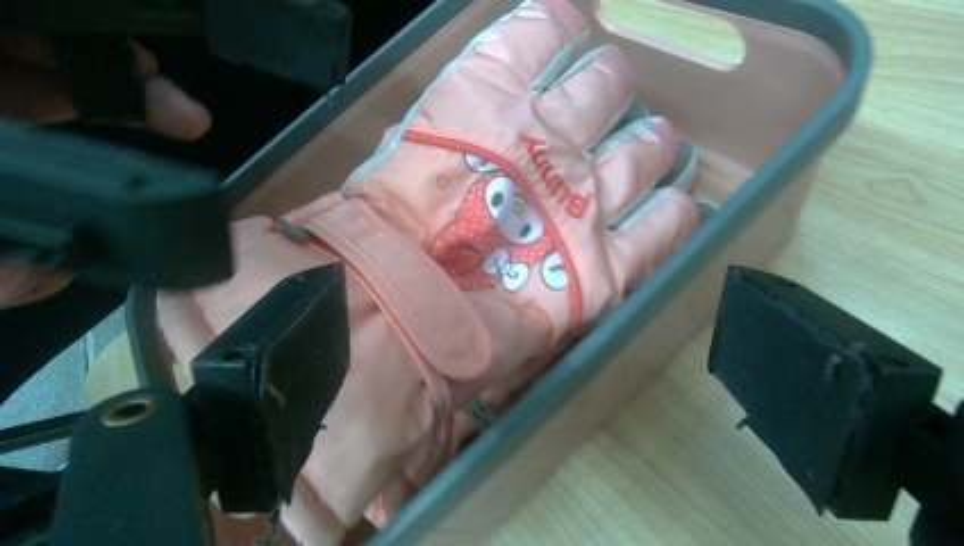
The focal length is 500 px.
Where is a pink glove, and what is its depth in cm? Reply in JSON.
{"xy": [496, 226], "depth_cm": 15.6}
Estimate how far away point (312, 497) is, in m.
0.125
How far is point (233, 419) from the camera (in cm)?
6.3
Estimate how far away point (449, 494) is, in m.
0.128
